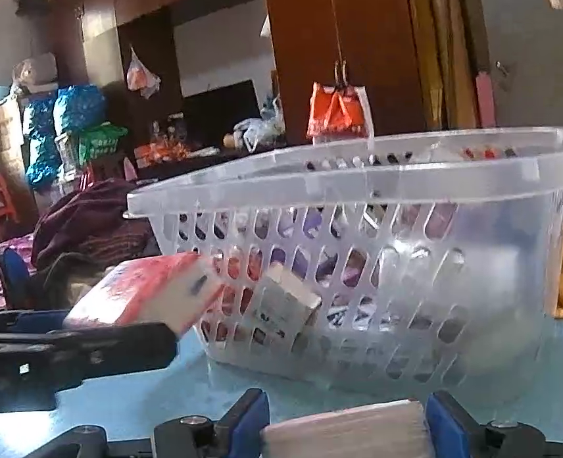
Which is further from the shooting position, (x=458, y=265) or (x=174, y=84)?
(x=174, y=84)

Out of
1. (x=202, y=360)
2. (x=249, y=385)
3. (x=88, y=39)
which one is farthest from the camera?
(x=88, y=39)

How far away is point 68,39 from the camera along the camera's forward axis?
11.265 feet

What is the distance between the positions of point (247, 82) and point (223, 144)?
0.434 meters

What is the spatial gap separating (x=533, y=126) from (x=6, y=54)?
3953mm

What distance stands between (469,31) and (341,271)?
272.2cm

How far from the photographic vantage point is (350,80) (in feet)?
8.096

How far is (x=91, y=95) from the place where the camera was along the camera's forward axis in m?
3.251

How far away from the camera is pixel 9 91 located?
11.191 feet

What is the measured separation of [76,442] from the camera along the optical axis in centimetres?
8.1

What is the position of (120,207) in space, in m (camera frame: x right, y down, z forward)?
(-0.505, -0.074, 1.482)

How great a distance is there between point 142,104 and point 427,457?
353.9cm

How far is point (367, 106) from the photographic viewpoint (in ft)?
8.037

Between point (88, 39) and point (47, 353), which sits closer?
point (47, 353)

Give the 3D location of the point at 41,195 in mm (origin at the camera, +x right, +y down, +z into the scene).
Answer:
(-1799, -284, 3358)

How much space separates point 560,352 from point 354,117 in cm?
227.4

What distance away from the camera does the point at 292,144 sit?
2.713 m

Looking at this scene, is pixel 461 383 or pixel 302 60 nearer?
pixel 461 383

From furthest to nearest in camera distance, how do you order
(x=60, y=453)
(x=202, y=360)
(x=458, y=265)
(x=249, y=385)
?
1. (x=202, y=360)
2. (x=249, y=385)
3. (x=458, y=265)
4. (x=60, y=453)

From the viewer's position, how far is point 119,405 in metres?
0.313

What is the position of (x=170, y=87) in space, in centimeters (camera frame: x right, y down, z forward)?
(-84.9, -106.6, 351.7)

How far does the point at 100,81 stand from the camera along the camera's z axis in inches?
133.03

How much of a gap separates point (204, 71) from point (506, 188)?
3.508 metres
